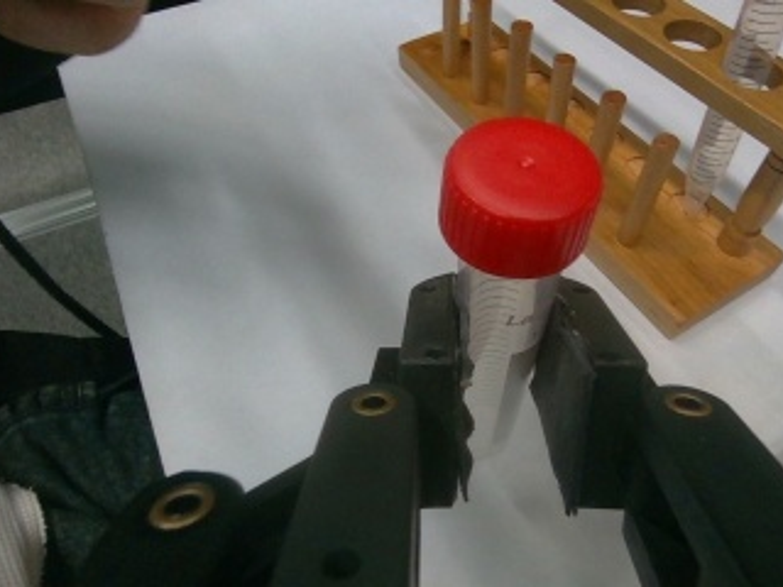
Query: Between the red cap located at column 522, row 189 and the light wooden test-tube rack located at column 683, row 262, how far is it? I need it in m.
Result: about 0.192 m
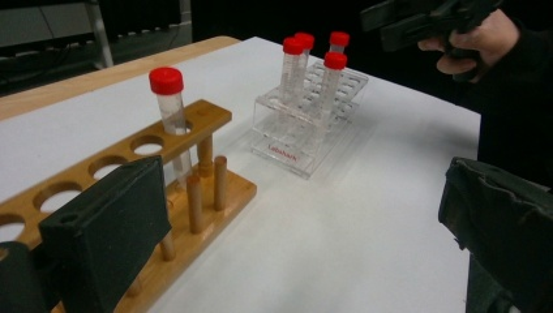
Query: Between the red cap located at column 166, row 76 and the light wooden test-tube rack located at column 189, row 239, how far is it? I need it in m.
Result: about 0.125 m
